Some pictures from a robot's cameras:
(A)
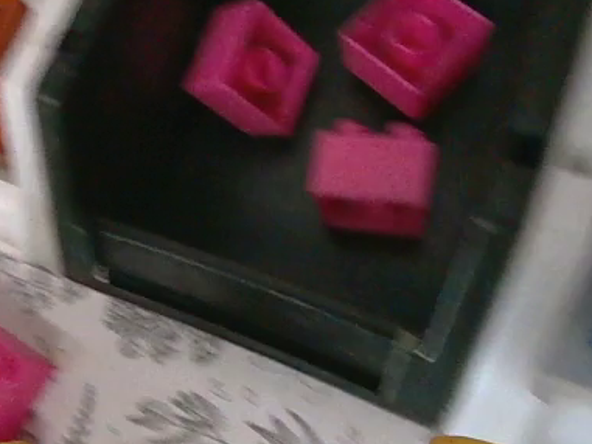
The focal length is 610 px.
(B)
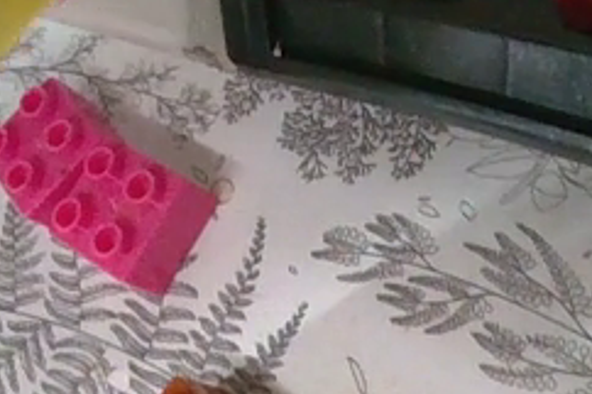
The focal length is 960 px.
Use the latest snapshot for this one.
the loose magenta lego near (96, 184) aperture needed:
33 mm
